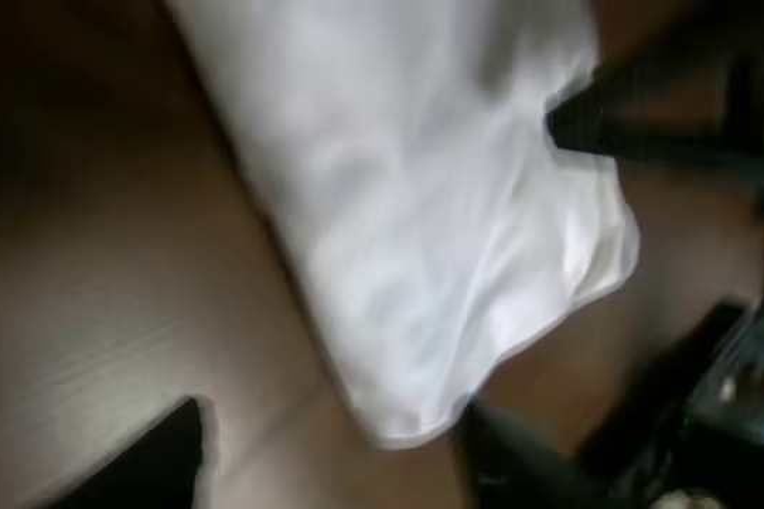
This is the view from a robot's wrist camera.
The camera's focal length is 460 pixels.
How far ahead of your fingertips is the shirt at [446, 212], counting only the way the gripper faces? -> ~0.146 m
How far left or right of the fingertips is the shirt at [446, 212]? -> Right by 0.057 m
